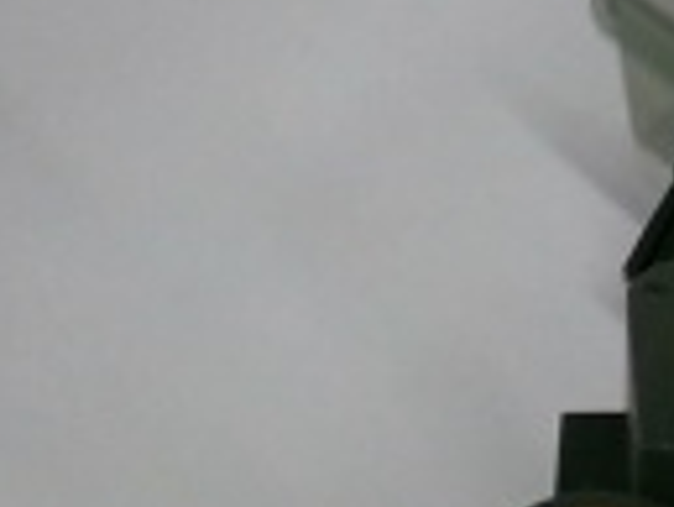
Give me the depth of the spot at pixel x=431, y=216.
Answer:
The depth is 19.2 cm.
Report the depth value at the spot at pixel x=316, y=44.
Answer:
I'd estimate 21.9 cm.
depth check: the spot at pixel x=498, y=358 vs the spot at pixel x=279, y=60, which is farther
Answer:
The more distant is the spot at pixel x=279, y=60.
Range to the spot at pixel x=457, y=60?
Answer:
20.8 cm or so.
